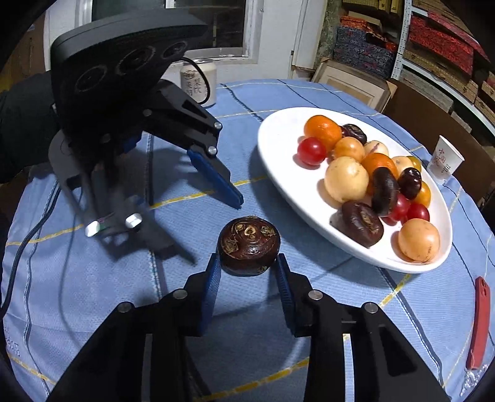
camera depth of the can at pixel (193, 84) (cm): 25.8
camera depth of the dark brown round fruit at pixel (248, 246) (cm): 11.6
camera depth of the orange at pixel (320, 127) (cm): 19.0
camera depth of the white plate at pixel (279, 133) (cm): 20.5
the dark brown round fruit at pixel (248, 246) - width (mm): 41
